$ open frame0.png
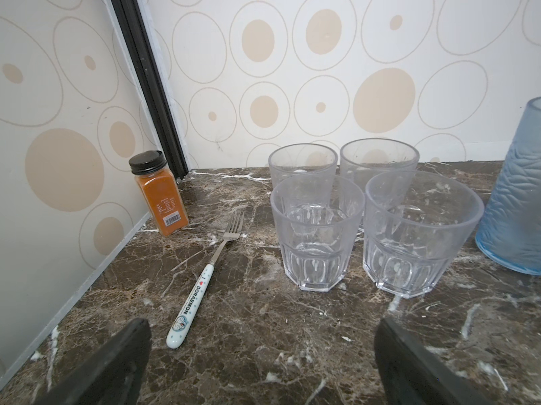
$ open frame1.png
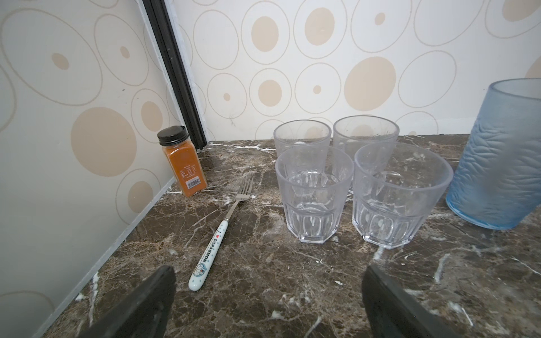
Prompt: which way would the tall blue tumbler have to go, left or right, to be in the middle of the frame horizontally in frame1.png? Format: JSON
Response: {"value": "left"}

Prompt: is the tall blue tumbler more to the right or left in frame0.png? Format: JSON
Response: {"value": "right"}

